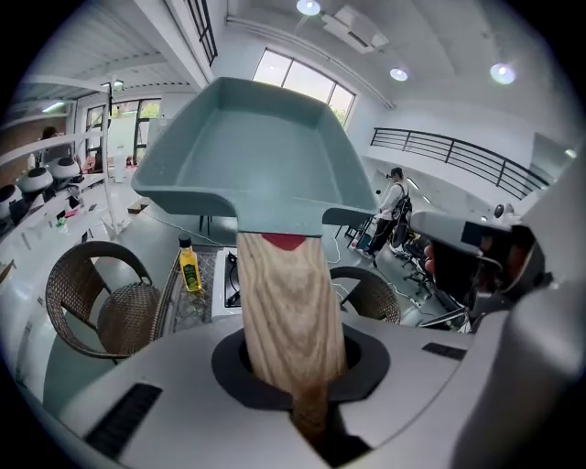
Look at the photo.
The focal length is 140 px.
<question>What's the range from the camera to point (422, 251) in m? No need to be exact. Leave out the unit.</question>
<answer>2.6</answer>
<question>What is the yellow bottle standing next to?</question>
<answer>The yellow bottle is next to a brown woven chair.</answer>
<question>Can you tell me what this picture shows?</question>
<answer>It is a fisheye view of a bright, white indoor workspace, with a gray-green tray-like piece and a wood-grained part close to the camera.</answer>
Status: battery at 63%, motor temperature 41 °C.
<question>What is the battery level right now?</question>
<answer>63%</answer>
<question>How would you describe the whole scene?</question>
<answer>This is a tall, white room with ceiling lights, high windows and a black-railed upper level. Woven chairs and a small table with a bottle stand in the middle, and a person is standing further back among equipment. A large gray-green tray-like piece and a wood-grained part fill the center of the view.</answer>
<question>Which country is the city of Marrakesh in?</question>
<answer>Morocco</answer>
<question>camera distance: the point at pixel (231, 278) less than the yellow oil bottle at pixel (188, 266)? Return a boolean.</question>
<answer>false</answer>
